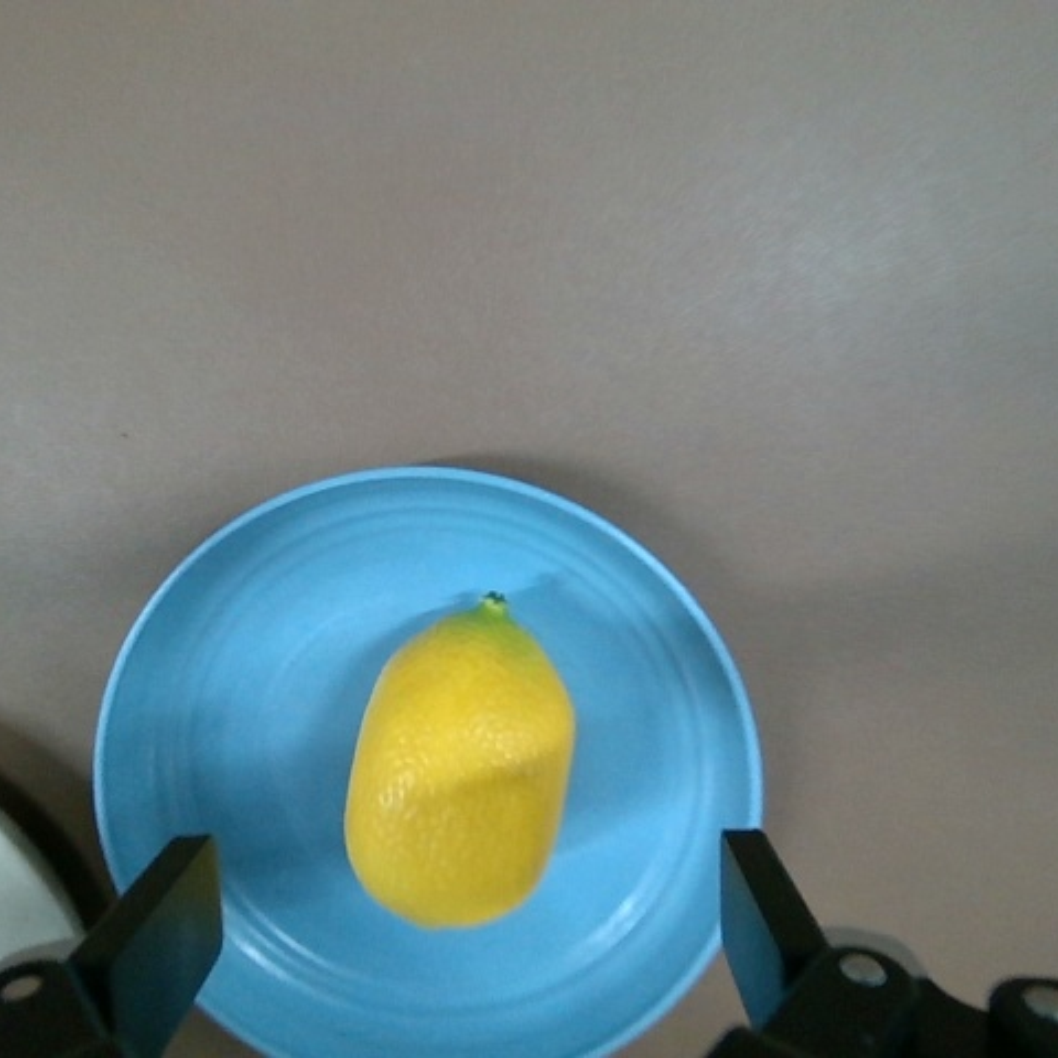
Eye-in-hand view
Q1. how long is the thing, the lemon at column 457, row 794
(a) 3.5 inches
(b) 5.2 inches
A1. a

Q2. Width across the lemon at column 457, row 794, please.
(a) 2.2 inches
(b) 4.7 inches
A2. a

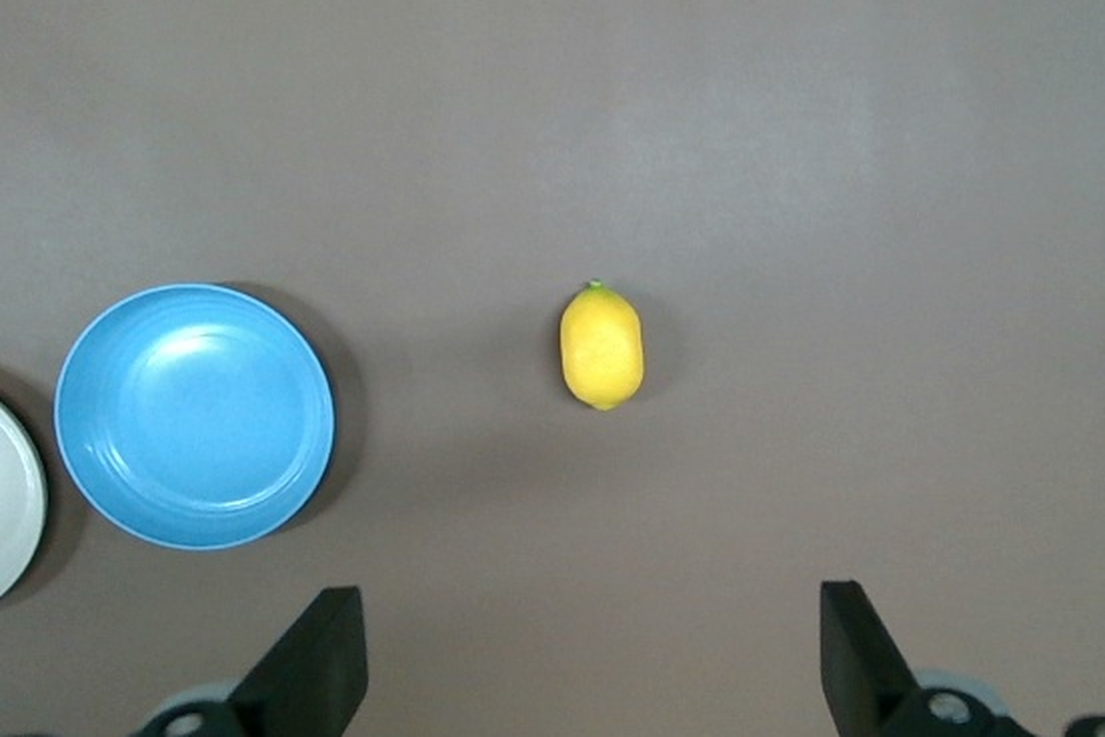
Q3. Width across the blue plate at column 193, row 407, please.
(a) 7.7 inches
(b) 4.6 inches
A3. a

